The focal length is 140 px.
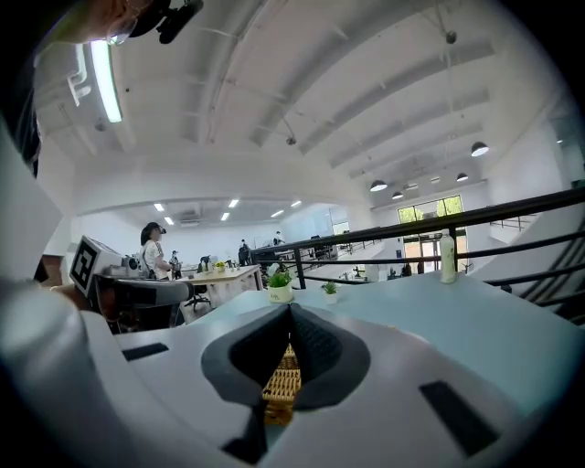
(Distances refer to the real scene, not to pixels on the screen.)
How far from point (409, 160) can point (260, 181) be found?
5580mm

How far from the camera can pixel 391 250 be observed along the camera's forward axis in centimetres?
657.5

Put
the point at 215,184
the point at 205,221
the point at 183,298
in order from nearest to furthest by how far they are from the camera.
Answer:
the point at 183,298, the point at 215,184, the point at 205,221

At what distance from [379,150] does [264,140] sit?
3.726 metres

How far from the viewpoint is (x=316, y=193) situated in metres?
4.241

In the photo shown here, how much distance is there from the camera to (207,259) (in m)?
2.801

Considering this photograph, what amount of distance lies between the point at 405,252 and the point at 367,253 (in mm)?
2775

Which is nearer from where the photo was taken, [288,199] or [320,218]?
[288,199]

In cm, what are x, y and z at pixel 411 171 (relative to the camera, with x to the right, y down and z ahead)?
(477.0, -261.5, 419.4)

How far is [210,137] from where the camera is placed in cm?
215.5

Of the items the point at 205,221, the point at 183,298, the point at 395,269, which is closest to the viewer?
the point at 183,298

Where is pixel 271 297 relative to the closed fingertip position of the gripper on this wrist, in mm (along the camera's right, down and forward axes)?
(-97, 239, 514)

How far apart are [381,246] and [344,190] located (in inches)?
144.45

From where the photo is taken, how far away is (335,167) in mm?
4546

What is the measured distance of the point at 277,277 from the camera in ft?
2.052

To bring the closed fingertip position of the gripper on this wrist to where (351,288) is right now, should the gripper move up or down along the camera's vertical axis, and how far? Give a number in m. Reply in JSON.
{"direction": "down", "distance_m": 0.199}

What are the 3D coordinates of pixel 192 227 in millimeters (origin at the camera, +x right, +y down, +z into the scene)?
(-4270, -398, 5095)

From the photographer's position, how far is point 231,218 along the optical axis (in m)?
5.767

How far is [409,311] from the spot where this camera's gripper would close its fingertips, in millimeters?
458

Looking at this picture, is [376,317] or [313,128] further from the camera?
[313,128]

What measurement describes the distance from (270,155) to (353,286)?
12.044 ft

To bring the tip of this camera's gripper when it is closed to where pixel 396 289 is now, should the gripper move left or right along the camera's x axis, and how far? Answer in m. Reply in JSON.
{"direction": "right", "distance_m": 0.444}

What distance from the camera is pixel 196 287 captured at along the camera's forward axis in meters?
2.404

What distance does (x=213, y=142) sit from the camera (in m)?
2.298

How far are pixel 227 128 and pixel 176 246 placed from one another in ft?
16.386

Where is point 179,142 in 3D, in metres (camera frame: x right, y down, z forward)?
(-2.338, -1.952, 2.026)

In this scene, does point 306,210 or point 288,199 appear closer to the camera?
point 288,199
